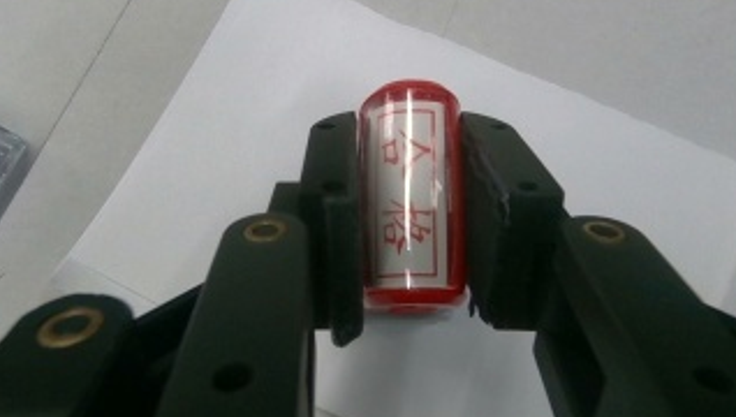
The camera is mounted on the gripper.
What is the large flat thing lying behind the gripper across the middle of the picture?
It is a sheet of white paper.
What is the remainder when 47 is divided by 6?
The remainder is 5.
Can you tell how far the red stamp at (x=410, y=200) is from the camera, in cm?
10 cm
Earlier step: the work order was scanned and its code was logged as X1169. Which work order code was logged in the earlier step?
X1169
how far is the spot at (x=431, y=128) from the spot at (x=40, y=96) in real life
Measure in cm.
12 cm
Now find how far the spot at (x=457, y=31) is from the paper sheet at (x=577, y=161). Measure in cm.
5 cm
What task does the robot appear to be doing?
Grasping and handling a small object
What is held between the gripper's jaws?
The gripper is holding a red cylindrical object with a white label bearing red Chinese characters.
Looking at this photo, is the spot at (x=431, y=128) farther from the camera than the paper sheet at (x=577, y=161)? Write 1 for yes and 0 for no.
0
